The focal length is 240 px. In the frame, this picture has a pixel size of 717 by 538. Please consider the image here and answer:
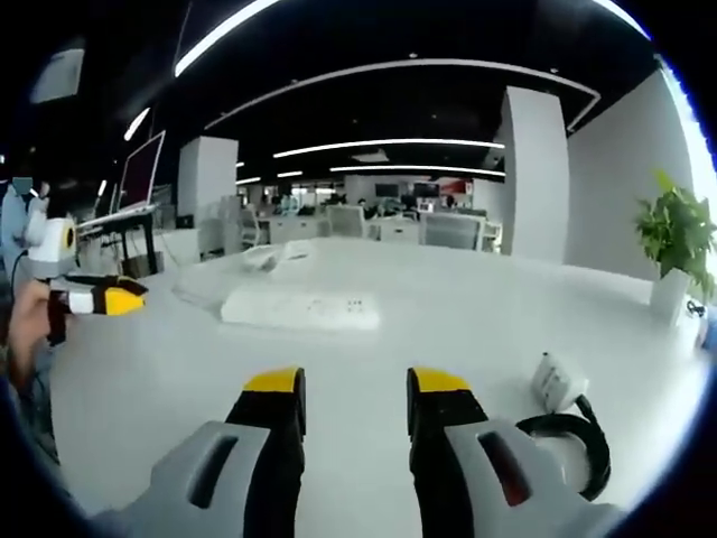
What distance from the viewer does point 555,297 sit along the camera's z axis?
0.384 metres

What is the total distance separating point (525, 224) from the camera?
80.49 inches

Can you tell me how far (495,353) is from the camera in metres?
0.234

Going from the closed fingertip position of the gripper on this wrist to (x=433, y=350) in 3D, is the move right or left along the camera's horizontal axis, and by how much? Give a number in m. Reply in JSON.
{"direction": "right", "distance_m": 0.077}

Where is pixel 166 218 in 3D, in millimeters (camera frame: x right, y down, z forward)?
(-4265, -1148, 3984)

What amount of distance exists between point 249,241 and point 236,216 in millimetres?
569

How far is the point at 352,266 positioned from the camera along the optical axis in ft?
1.987

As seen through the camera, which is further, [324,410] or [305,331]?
[305,331]

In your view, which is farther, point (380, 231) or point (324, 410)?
point (380, 231)

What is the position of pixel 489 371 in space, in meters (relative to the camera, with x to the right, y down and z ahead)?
(0.139, 0.107, 0.204)

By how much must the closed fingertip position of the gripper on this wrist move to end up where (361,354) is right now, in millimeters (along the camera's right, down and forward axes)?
(-6, 38, 120)

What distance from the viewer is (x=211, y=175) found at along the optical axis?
12.421ft

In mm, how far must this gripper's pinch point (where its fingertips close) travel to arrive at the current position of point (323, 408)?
79

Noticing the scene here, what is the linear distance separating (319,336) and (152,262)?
0.821 m

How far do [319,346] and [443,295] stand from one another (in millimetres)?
255

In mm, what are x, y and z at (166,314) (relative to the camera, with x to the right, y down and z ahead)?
(-304, 72, 285)

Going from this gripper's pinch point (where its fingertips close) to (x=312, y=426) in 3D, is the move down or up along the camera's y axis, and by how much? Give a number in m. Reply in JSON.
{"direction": "down", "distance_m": 0.062}

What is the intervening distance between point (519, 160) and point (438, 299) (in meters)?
2.555

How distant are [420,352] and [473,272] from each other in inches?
16.00

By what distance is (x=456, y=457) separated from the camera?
0.050m

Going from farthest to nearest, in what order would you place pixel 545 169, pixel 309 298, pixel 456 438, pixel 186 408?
1. pixel 545 169
2. pixel 309 298
3. pixel 186 408
4. pixel 456 438

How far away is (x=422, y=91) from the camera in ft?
8.287

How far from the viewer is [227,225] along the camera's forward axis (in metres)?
3.462

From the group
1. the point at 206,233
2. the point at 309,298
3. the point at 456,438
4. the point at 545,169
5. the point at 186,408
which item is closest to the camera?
the point at 456,438

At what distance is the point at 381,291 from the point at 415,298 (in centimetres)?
6.4

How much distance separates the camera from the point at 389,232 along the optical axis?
94.62 inches

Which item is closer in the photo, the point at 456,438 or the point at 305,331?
the point at 456,438
